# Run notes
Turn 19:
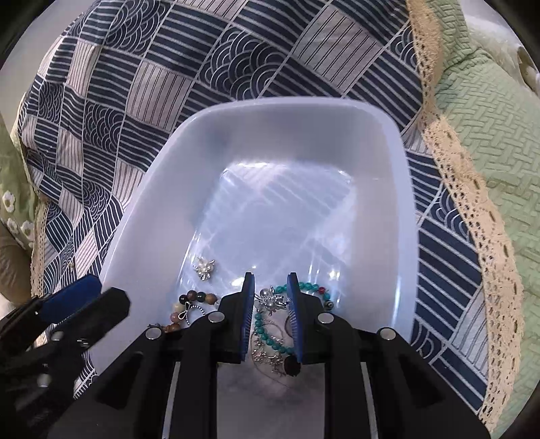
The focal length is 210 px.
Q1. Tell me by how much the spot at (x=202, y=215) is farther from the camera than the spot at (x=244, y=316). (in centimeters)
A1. Around 13.0 centimetres deeper.

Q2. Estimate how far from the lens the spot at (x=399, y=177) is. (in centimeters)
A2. Depth: 10.8 centimetres.

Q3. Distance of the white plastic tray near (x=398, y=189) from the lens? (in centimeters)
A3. It's roughly 10.5 centimetres from the lens.

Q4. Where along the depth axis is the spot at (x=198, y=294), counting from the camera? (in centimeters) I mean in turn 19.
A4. The depth is 16.9 centimetres.

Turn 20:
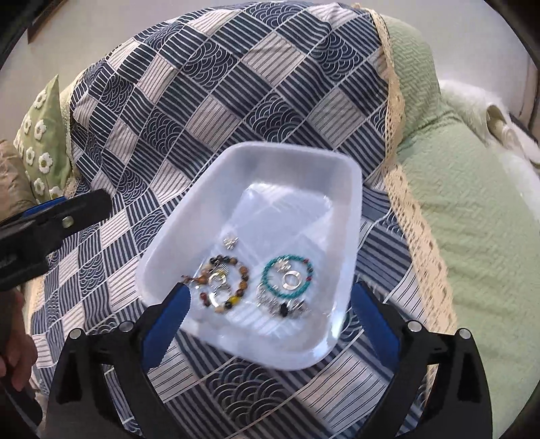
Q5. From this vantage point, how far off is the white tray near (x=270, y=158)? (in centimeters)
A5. That's 32.4 centimetres.

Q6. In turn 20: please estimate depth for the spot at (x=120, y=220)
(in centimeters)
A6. I'd say 34.1 centimetres.

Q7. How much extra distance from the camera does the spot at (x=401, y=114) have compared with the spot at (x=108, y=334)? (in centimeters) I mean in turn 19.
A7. Estimated 4.1 centimetres.

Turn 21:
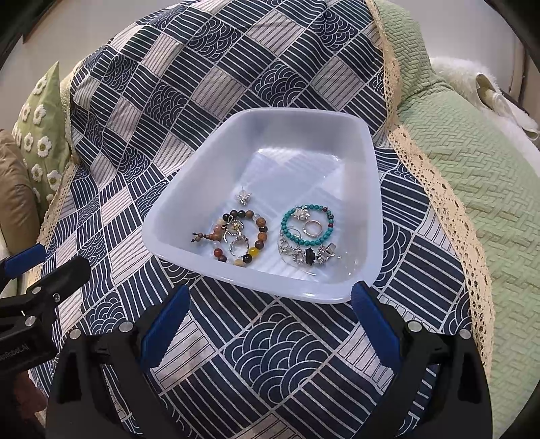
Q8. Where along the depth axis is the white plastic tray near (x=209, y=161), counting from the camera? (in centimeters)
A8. I'd say 24.8 centimetres.

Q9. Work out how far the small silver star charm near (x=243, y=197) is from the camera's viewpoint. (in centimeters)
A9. 27.2 centimetres, roughly.

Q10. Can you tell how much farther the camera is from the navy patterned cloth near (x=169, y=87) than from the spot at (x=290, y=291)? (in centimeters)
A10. by 15.3 centimetres

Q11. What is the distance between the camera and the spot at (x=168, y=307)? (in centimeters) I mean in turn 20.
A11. Close to 8.3 centimetres.

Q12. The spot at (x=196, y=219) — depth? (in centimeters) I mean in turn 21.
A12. It's about 23.3 centimetres away.

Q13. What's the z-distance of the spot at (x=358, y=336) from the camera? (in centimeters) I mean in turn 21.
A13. Maybe 15.2 centimetres.

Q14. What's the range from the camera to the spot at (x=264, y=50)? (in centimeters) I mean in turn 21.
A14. About 25.0 centimetres from the camera.

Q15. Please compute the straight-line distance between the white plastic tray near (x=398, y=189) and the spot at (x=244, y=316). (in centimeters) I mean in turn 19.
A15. My estimate is 10.8 centimetres.

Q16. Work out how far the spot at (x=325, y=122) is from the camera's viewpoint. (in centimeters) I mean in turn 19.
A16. Approximately 17.0 centimetres.

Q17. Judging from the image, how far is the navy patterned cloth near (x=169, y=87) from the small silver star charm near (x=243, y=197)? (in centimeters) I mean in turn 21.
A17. Roughly 25.0 centimetres in a straight line.

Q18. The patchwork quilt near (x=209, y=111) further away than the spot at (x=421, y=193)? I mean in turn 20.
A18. Yep.

